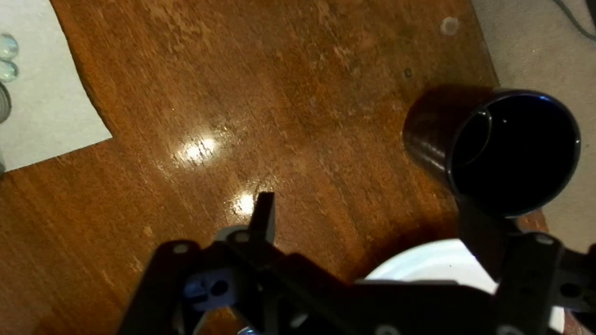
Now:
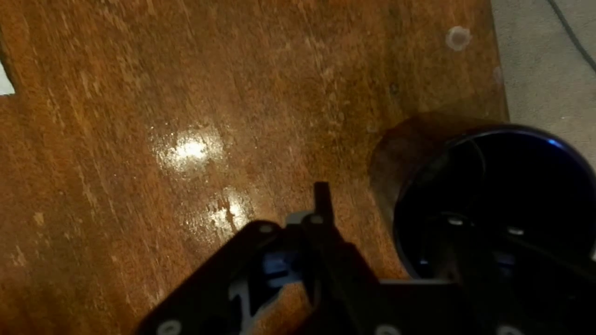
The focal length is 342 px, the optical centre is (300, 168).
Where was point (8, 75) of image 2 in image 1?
[105, 123]
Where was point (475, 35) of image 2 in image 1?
[462, 21]
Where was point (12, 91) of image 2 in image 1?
[110, 136]
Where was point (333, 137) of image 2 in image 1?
[368, 120]
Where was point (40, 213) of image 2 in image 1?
[148, 226]
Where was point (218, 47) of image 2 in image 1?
[268, 69]
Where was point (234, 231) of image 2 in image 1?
[304, 207]
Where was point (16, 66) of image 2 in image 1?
[109, 115]
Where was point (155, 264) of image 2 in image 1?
hidden
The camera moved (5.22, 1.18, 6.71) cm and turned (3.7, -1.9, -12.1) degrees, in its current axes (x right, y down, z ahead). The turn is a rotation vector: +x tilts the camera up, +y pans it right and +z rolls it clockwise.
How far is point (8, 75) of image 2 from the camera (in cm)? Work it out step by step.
In image 1: (105, 123)
Lens distortion: small
Corrected for the turn = (105, 123) rotated by (-3.7, 1.9, 12.1) degrees = (133, 108)
Parallax in x = 133 - 8 = 125 px
Pixels from centre = 133 - 300 = -167 px
Depth = (focal length * move right - pixels from centre * move ahead) / parallax = (342 * 5.22 - (-167) * 6.71) / 125 = (1785.24 - (-1120.57)) / 125 = 2905.81 / 125 = 23.2 cm
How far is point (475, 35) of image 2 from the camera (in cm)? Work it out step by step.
In image 1: (462, 21)
Lens distortion: small
Corrected for the turn = (462, 21) rotated by (-3.7, 1.9, 12.1) degrees = (497, 82)
Parallax in y = 82 - 35 = 47 px
Pixels from centre = 82 - 168 = -86 px
Depth = (focal length * move down - pixels from centre * move ahead) / parallax = (342 * 1.18 - (-86) * 6.71) / 47 = (403.56 - (-577.06)) / 47 = 980.62 / 47 = 20.9 cm
